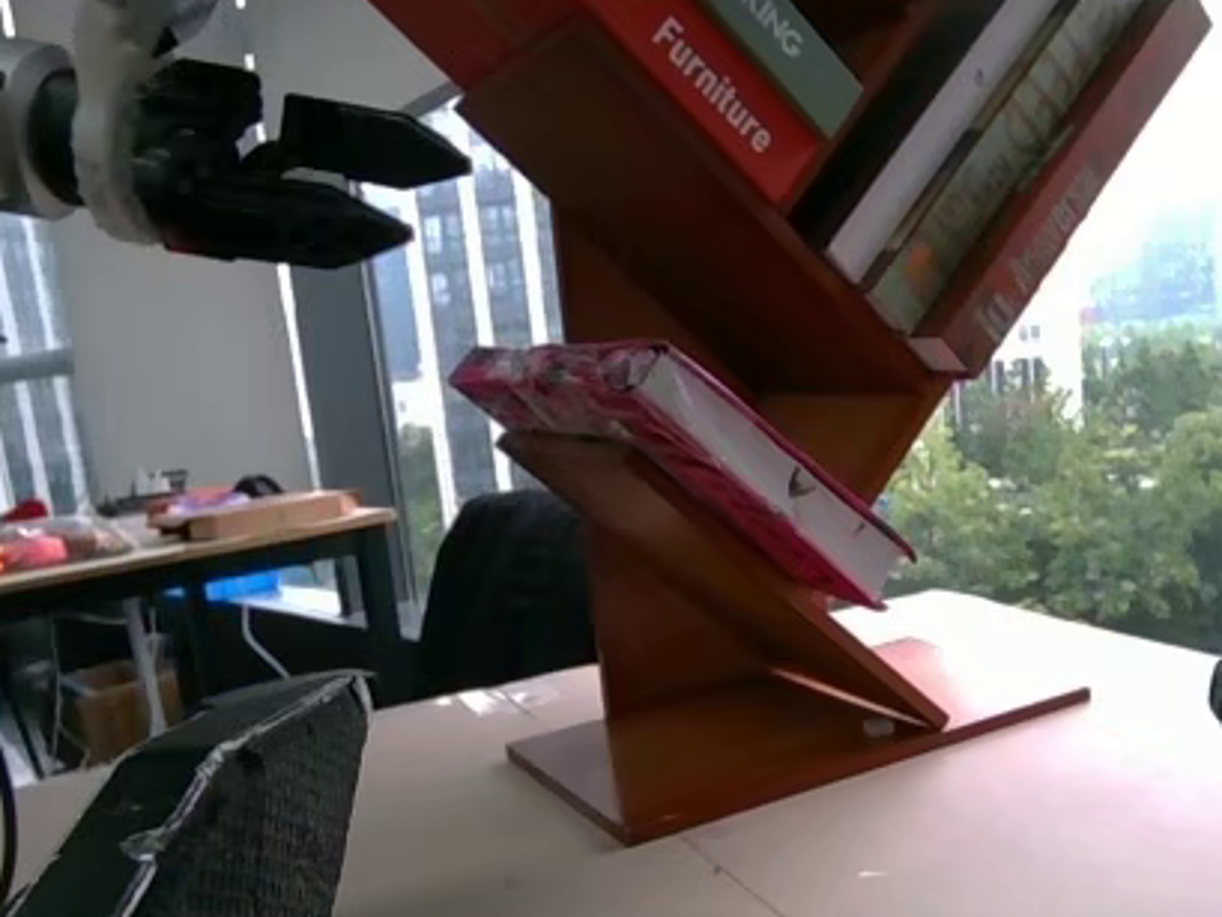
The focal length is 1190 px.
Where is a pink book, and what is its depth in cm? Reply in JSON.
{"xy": [682, 443], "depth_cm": 45.2}
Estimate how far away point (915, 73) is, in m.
0.502
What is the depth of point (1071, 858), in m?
0.433
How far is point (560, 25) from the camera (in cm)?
43.3
